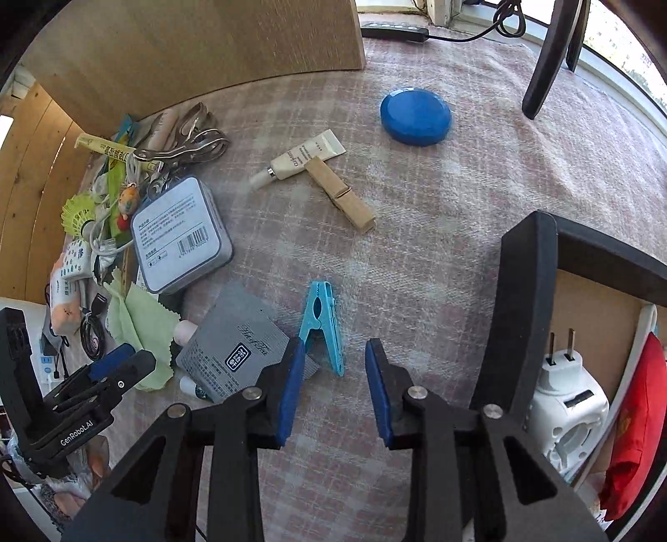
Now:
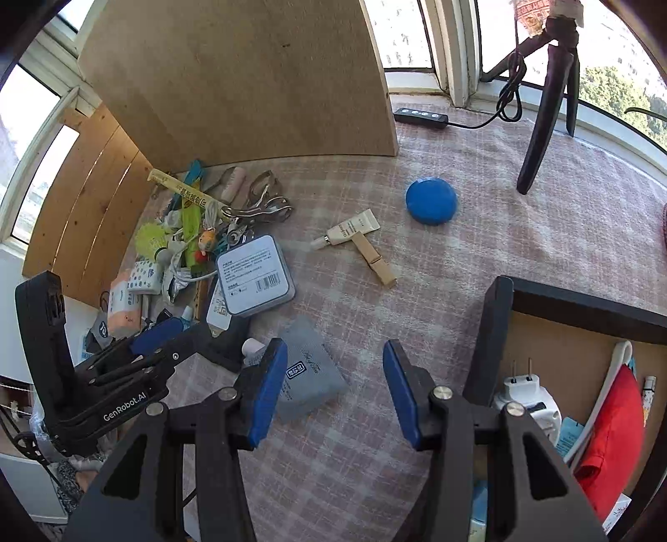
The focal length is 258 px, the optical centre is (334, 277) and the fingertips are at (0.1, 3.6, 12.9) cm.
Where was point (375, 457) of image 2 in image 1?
[365, 467]
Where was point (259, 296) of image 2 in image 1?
[183, 262]
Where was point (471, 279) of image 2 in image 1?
[482, 218]
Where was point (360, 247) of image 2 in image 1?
[319, 177]
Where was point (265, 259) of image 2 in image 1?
[188, 209]
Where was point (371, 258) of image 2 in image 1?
[336, 191]
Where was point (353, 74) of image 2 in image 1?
out of view
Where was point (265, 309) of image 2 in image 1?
[195, 279]
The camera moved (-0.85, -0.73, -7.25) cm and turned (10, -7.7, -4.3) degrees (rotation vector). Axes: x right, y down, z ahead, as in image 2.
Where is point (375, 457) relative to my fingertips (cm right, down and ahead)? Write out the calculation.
In image 1: (365, 467)
Lens distortion: large, but it mostly cancels out here
Corrected for the turn = (365, 467) rotated by (-10, 7.7, 4.3) degrees = (390, 558)
Shift in y = 558 − 457 = 101 px
Pixels from centre = 558 − 277 = 281 px
Depth = (focal length × move down − pixels from centre × move ahead) ÷ shift = (258 × (-0.73) − 281 × (-7.25)) ÷ 101 = (-188.34 − (-2037.25)) ÷ 101 = 1848.91 ÷ 101 = 18.3 cm
Right of the camera ≈ 3.6 cm
Down from the camera ≈ 15.7 cm
Offset = (right, down, depth) − fingertips = (3.6, 15.7, 18.3) − (0.1, 3.6, 12.9) = (3.5, 12.1, 5.4) cm
If I closed now, would that point be between the fingertips? no
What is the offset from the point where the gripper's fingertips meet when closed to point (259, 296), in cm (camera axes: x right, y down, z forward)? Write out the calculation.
In image 1: (183, 262)
Lens distortion: too large to triangulate
Depth ≈ 23.3 cm
Right of the camera ≈ -7.0 cm
Down from the camera ≈ 1.7 cm
Offset = (right, down, depth) − fingertips = (-7.0, 1.7, 23.3) − (0.1, 3.6, 12.9) = (-7.1, -1.9, 10.4) cm
If I closed now, would that point be between the fingertips? no
